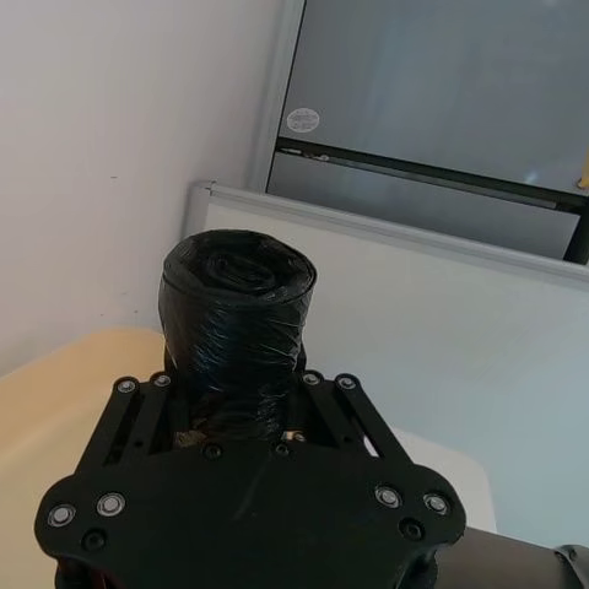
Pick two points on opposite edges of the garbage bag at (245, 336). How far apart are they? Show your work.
Real size ≈ 4.3 cm
Opposite edges: (165, 336), (302, 336)
Size in pixels = 302 - 165 = 137 px
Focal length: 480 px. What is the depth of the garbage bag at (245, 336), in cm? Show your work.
Distance = focal length × real size / size in pixels = 480 × 4.3 / 137 = 15.1 cm
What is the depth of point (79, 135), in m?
0.465
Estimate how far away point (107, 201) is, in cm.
54.3
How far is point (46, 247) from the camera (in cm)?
48.1
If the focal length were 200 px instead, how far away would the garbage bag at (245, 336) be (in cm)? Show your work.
Distance = focal length × real size / size in pixels = 200 × 4.3 / 137 = 6.3 cm
